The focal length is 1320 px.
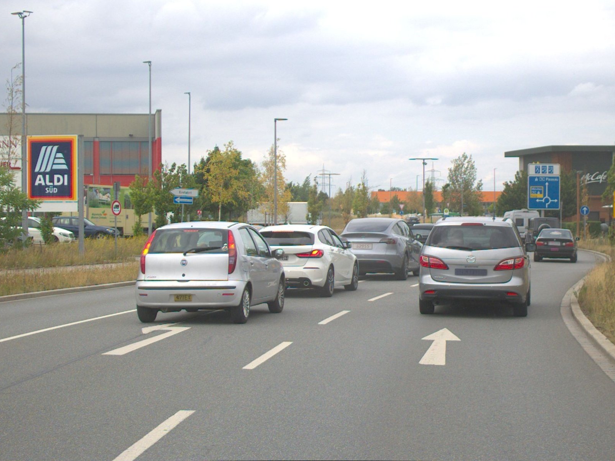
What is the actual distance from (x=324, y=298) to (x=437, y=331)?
7252 mm

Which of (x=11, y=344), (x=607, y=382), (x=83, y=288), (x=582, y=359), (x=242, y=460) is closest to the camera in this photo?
(x=242, y=460)

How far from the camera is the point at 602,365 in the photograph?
563 inches

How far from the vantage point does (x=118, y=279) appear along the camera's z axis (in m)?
32.6

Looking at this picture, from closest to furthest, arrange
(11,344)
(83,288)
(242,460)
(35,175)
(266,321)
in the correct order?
(242,460)
(11,344)
(266,321)
(83,288)
(35,175)

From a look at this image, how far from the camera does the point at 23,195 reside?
40.7 metres

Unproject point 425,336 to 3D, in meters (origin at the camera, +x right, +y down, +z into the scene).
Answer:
(1.57, 1.40, 17.54)

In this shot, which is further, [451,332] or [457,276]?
[457,276]

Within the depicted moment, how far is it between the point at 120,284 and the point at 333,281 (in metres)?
8.20

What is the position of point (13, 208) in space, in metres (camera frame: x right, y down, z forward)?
(-9.00, -0.66, 40.30)

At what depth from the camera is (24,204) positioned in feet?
133

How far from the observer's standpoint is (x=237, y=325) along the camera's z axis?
18.8 m

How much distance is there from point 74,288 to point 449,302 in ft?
38.8

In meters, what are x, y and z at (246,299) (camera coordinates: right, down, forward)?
(-0.86, 0.96, 18.53)

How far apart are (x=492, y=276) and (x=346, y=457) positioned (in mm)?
12072

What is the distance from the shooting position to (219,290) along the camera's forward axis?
1842 cm

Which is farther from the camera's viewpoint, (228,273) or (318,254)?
(318,254)

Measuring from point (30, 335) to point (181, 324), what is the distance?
233cm

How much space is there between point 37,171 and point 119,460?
41.2 metres

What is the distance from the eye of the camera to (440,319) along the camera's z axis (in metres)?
20.5

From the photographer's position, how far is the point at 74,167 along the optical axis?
4805cm

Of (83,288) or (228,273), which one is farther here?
(83,288)

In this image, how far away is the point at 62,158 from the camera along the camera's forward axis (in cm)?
4812
